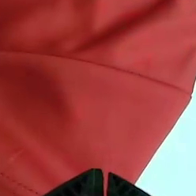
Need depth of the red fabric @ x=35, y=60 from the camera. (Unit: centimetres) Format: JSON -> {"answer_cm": 18.8}
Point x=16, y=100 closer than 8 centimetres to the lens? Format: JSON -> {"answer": false}
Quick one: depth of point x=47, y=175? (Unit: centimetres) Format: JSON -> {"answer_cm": 18.7}
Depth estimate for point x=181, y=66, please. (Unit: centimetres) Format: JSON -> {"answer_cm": 20.0}
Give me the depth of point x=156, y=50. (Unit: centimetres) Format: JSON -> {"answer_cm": 19.8}
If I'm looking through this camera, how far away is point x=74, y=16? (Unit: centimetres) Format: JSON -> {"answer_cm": 19.3}
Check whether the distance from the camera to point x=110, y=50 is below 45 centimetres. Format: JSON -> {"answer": true}
